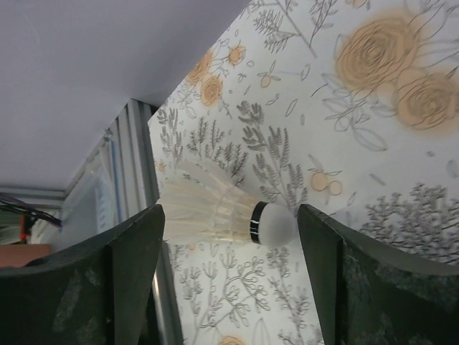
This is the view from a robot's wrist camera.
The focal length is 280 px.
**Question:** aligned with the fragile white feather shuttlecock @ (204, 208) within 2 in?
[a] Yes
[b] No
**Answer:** [a] Yes

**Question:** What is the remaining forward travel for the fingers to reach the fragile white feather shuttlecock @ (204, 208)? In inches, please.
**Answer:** 0.6 in

